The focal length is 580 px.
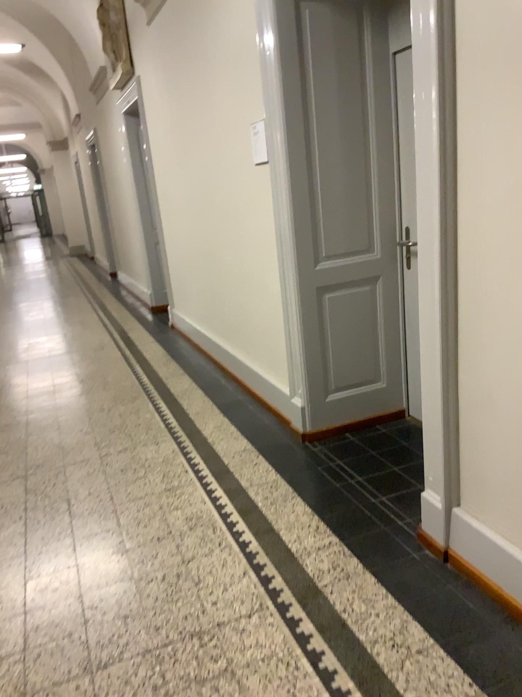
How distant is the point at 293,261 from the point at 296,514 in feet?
4.10

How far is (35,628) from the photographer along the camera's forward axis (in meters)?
2.03

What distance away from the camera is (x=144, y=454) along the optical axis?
3312 mm

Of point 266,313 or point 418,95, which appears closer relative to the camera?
point 418,95

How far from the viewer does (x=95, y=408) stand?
414 cm

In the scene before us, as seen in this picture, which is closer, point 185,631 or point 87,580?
point 185,631

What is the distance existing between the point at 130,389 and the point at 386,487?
7.90 feet

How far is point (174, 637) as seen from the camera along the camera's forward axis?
1914 mm

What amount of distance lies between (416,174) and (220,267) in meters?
2.57

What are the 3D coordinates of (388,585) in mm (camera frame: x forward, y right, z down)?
(2045, 456, 862)

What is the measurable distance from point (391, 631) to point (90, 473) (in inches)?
74.0

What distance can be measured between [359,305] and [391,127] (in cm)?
94

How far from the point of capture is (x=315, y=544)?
2324mm

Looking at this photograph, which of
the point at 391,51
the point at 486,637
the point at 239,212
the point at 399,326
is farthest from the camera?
the point at 239,212

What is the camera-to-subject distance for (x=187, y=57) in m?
4.17

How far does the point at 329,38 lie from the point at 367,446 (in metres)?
2.08

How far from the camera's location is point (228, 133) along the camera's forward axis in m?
3.61

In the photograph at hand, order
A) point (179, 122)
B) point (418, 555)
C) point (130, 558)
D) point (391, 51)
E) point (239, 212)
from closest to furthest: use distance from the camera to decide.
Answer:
1. point (418, 555)
2. point (130, 558)
3. point (391, 51)
4. point (239, 212)
5. point (179, 122)

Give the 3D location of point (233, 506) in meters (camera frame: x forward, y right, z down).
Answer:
(2.66, -0.12, 0.76)

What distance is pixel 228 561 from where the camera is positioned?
228cm

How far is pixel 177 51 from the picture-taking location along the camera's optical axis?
4434 millimetres

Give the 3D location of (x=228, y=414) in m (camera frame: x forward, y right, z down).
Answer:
(3.77, -0.20, 0.47)
